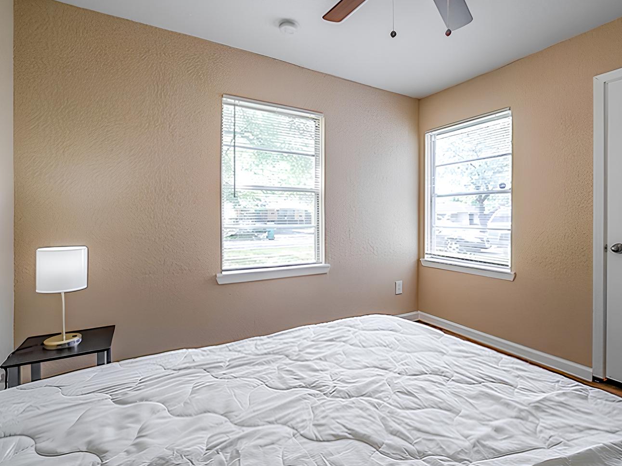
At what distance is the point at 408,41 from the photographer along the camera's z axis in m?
2.69

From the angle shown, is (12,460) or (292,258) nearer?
(12,460)

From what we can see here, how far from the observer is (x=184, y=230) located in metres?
2.74

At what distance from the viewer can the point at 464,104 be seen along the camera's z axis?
343cm

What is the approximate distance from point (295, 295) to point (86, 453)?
2.31 metres

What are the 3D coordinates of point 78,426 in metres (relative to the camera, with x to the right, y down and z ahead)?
(-0.66, 0.55, 1.06)

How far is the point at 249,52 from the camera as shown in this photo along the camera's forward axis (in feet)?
9.62

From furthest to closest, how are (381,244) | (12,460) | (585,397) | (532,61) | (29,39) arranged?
(381,244) → (532,61) → (29,39) → (585,397) → (12,460)

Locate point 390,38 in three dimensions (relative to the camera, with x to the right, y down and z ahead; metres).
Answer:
(0.61, -1.49, 2.66)

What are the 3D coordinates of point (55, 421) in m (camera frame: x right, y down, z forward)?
(-0.74, 0.55, 1.09)

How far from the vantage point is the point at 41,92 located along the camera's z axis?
2.26 m

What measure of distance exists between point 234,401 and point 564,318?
8.81ft

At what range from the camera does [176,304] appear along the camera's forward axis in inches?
107

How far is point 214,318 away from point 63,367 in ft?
3.26

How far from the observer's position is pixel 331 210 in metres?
3.41

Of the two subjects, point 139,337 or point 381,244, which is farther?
point 381,244

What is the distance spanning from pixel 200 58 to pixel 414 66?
1825mm

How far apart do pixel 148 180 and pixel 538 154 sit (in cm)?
305

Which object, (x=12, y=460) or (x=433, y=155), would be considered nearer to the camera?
(x=12, y=460)

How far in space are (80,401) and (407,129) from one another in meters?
3.65

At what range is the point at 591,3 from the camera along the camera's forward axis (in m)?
2.16

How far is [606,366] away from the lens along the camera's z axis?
250cm

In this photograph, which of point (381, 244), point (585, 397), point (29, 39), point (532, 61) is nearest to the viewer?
point (585, 397)
